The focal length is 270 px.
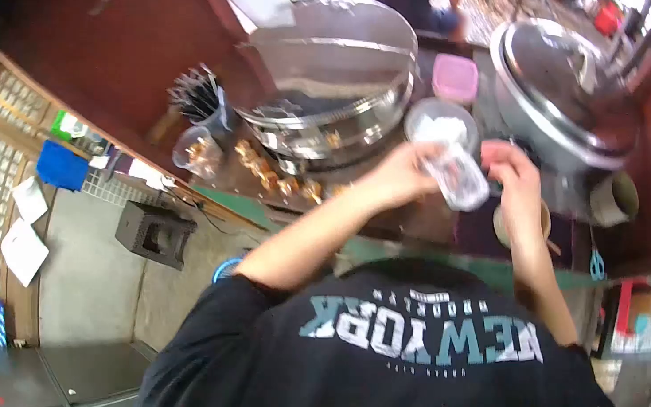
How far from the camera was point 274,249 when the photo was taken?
34.6 centimetres

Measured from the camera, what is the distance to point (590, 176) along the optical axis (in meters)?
0.429

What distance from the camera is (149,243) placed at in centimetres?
155.0

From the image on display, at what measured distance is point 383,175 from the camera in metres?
0.340

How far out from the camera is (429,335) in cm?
20.4

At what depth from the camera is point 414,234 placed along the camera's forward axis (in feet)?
1.686

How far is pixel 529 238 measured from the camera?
9.95 inches

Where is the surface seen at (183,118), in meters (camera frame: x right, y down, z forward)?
(-0.370, -0.220, 0.611)

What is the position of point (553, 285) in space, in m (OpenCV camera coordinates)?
(0.290, 0.103, 0.248)

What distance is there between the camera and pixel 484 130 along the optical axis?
54.5 centimetres

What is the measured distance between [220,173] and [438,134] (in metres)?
0.541

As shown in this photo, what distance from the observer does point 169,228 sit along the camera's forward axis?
180.6 centimetres

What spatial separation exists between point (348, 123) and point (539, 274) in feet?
1.489

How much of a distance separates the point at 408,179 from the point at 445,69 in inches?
17.49

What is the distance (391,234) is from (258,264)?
282mm

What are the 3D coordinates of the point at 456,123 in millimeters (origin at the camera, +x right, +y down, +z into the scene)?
(275, -177, 522)
